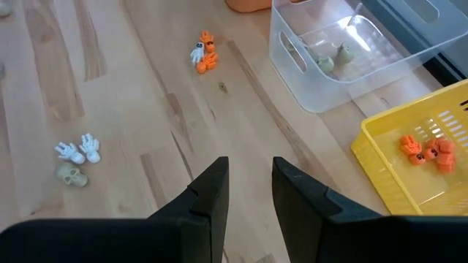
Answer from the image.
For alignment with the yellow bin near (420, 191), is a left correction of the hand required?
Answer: no
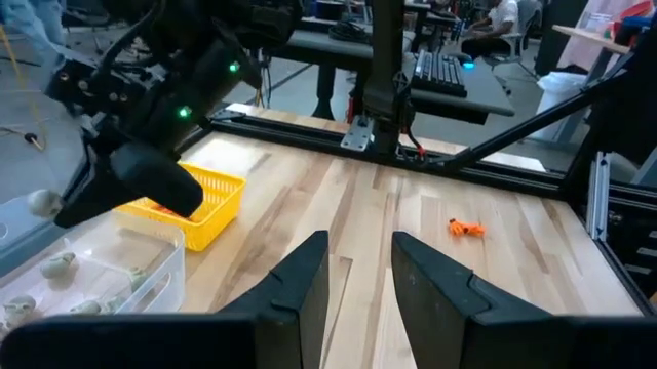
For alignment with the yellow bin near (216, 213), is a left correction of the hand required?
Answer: yes
